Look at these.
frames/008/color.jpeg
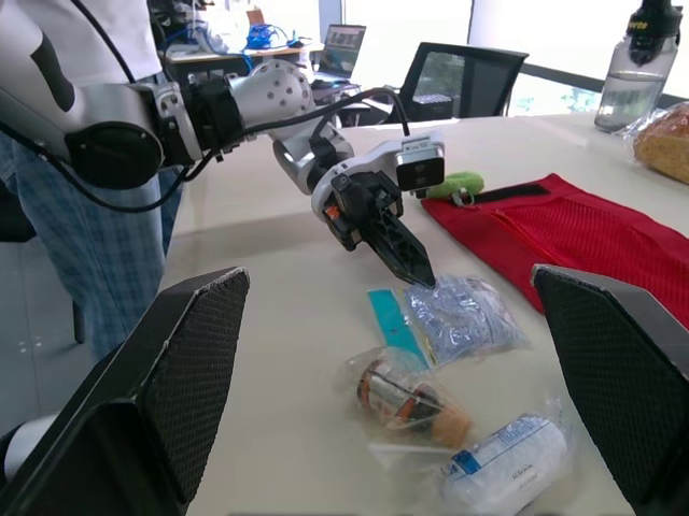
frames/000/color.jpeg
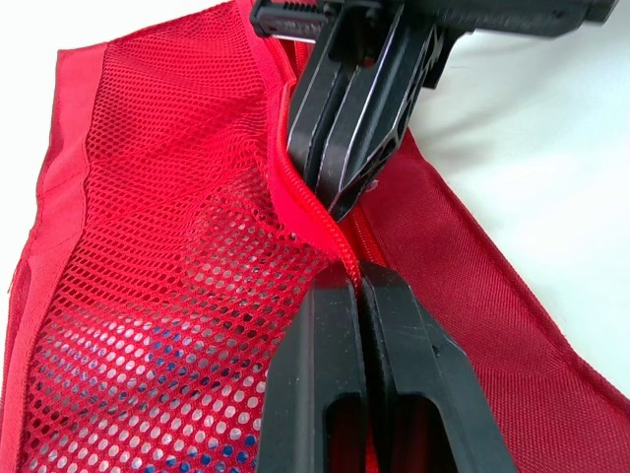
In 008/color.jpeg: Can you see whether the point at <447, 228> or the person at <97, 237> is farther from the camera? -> the person at <97, 237>
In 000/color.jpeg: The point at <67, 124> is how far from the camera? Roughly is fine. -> 8 in
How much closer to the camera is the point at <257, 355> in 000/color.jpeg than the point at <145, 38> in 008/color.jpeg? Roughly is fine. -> 19 in
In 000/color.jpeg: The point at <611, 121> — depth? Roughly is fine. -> 6 in
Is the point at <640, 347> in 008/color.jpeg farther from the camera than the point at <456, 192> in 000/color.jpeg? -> no
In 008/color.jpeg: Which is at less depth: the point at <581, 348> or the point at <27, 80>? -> the point at <581, 348>
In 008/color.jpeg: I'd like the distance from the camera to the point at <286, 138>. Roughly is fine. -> 15 in
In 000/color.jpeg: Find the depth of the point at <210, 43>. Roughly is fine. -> 8 in
